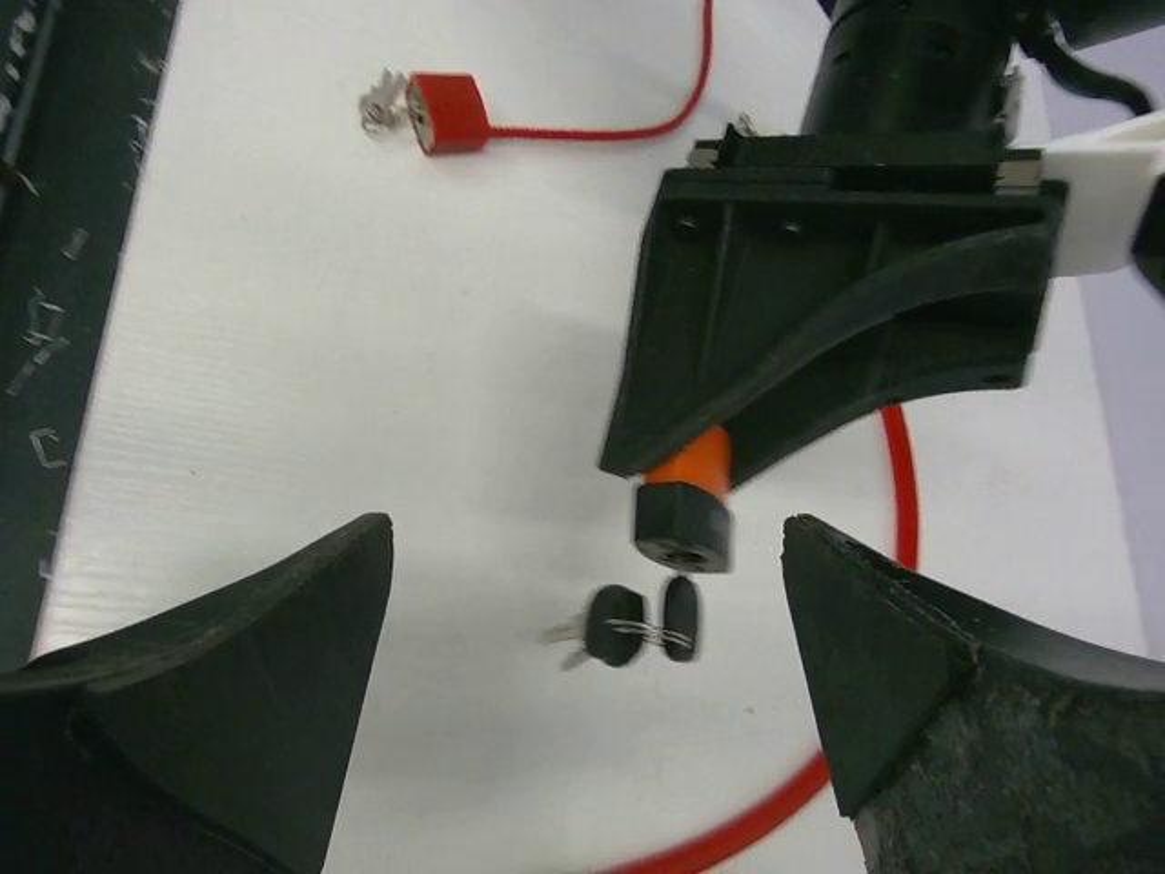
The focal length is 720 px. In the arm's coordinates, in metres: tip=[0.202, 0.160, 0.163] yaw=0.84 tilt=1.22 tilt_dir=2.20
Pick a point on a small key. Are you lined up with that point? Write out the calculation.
Small key: pixel (681, 596)
Where the gripper would land, going straight down: (391, 591)
Error right in the picture ≈ 0.048 m
Error up in the picture ≈ -0.008 m
Picture right, in the arm's axes = (cos(yaw), sin(yaw)) = (cos(0.84), sin(0.84)) = (0.667, 0.745)
Picture up, in the arm's axes = (-sin(yaw), cos(yaw)) = (-0.745, 0.667)
Move = error right × picture right + error up × picture up = 0.048 × (0.667, 0.745) + (-0.008) × (-0.745, 0.667) = (0.038, 0.030) m
Goal = tip + move = (0.202, 0.160) + (0.038, 0.030) = (0.240, 0.190) m
Length of the move = √(0.038² + 0.030²) = 0.048 m
Lined up (within 0.02 m)? 0.048 ≥ 0.02, so no
